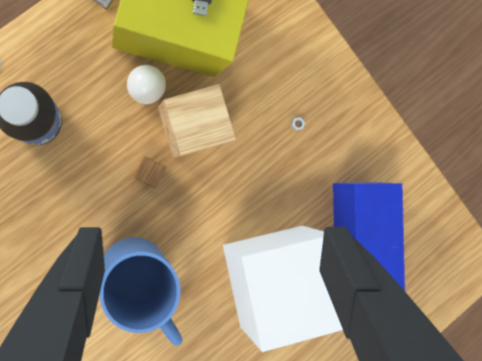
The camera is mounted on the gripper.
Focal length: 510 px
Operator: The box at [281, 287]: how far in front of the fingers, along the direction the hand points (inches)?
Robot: 9.2 in
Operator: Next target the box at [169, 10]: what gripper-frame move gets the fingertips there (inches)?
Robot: left by 0.9 in, up by 1.6 in, forward by 12.7 in
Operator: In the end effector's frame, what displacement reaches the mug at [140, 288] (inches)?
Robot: left by 2.0 in, down by 9.4 in, forward by 10.8 in
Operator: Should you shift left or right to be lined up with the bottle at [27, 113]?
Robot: left
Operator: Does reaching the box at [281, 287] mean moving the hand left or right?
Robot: right
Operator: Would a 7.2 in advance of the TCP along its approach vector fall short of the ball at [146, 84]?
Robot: yes
